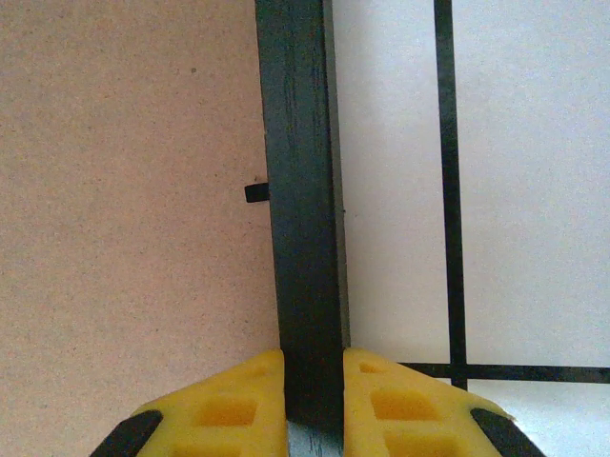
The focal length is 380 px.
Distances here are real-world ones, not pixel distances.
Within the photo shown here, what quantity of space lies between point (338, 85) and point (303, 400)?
76 millimetres

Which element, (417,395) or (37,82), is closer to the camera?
(417,395)

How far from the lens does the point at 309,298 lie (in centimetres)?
8.4

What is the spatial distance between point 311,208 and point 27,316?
0.358 feet

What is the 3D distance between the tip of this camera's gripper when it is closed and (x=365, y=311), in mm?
20

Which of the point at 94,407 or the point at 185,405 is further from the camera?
the point at 94,407

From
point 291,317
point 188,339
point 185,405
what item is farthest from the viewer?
point 188,339

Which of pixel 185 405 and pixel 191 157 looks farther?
pixel 191 157

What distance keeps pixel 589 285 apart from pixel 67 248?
14.4 cm

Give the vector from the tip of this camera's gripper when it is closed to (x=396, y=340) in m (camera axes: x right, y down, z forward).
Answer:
(0.022, -0.006, 0.004)

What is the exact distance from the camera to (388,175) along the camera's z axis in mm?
93

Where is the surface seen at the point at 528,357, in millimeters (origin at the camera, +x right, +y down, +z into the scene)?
(54, 30, 91)

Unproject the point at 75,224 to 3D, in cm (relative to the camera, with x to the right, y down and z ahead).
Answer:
(-7.1, -0.3, 11.6)

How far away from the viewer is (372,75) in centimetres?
9.1

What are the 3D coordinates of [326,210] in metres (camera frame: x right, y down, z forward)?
(0.005, -0.005, 0.082)

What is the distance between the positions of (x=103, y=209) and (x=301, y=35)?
77 mm

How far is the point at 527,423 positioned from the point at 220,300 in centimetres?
8.5

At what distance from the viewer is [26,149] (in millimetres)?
117

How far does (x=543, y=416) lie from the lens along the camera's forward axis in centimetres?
9.2

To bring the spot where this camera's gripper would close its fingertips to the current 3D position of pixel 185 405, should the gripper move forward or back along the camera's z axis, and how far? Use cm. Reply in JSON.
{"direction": "back", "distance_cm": 2.7}

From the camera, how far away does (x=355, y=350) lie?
87 millimetres

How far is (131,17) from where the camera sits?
0.10m

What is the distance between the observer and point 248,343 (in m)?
0.11

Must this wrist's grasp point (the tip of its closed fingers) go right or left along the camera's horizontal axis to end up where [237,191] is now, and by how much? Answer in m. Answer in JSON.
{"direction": "left", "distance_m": 0.020}

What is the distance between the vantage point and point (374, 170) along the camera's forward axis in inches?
3.68

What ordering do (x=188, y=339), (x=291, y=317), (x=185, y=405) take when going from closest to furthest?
(x=185, y=405), (x=291, y=317), (x=188, y=339)

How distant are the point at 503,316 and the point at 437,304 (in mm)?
16
